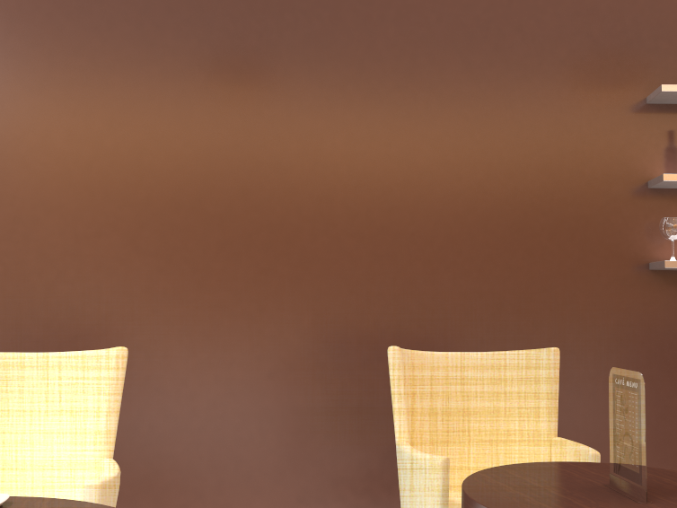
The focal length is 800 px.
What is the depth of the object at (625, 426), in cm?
220.3
